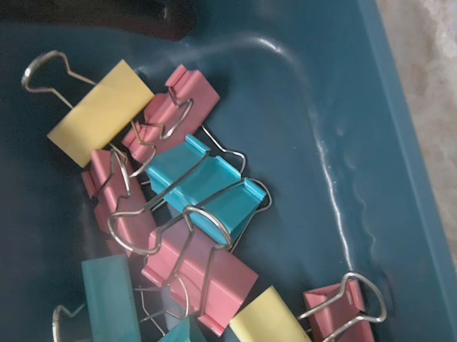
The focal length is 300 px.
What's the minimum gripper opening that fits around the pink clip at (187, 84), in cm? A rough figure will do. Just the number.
3
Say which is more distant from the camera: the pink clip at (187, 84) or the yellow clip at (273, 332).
pink clip
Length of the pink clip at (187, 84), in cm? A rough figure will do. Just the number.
5
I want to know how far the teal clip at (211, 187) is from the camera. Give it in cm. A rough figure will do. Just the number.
15
